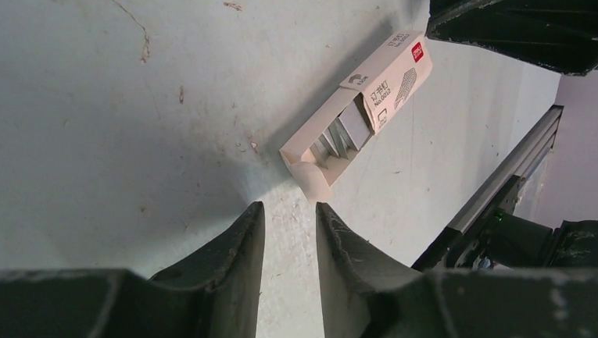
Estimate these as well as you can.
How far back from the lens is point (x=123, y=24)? 0.098 m
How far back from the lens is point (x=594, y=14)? 0.153 m
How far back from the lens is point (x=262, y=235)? 0.130 m
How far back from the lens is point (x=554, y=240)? 0.377 m
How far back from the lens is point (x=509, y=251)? 0.397 m
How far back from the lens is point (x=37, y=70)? 0.087 m
